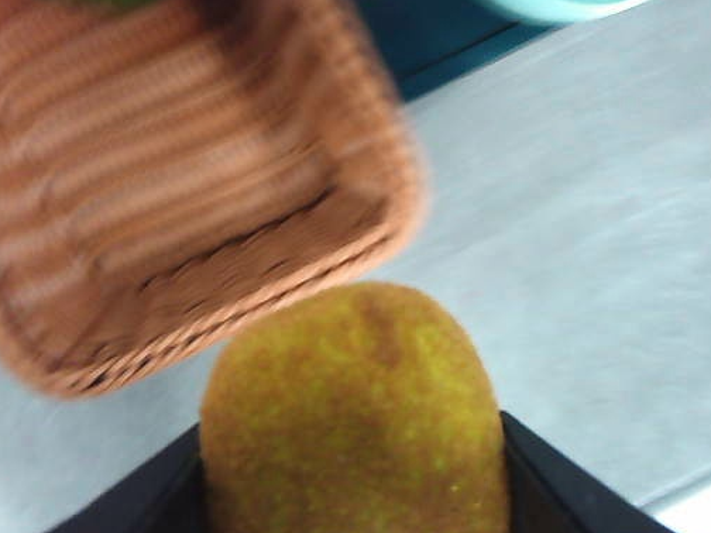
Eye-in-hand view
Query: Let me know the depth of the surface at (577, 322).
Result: 34.1 centimetres, roughly.
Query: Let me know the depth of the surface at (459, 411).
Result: 9.4 centimetres, roughly.
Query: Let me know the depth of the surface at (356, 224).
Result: 27.9 centimetres, roughly.
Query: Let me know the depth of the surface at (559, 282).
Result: 33.9 centimetres, roughly.
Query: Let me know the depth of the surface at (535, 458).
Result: 10.0 centimetres, roughly.
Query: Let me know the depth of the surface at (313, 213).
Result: 31.1 centimetres, roughly.
